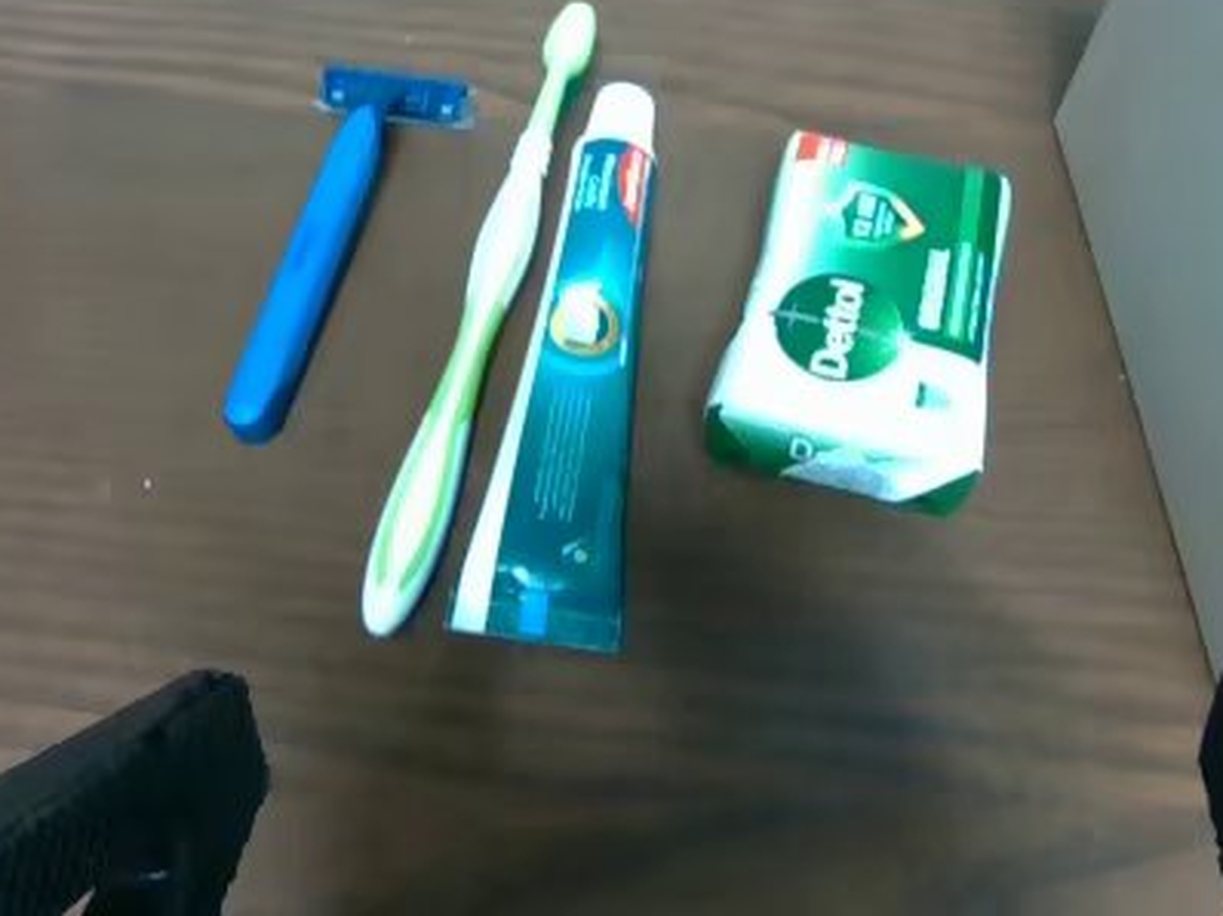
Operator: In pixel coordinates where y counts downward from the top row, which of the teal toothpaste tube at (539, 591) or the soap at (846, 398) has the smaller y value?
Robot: The soap.
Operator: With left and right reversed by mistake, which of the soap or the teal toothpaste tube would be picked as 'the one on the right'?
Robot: The teal toothpaste tube.
